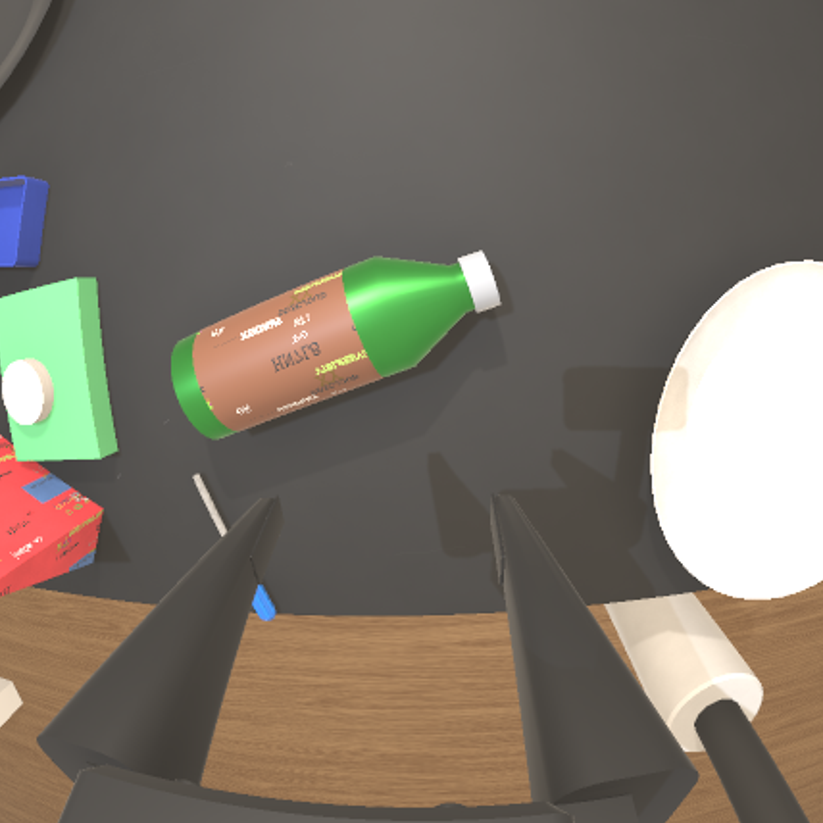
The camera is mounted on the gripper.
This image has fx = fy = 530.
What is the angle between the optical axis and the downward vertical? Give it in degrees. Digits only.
12
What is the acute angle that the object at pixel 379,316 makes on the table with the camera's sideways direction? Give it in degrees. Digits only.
20
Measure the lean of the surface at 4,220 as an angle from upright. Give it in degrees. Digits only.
90
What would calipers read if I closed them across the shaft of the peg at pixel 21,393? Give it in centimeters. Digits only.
4
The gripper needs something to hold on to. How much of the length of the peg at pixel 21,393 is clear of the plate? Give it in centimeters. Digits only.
1
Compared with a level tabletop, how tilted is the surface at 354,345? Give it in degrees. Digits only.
17
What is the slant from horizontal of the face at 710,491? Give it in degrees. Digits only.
0
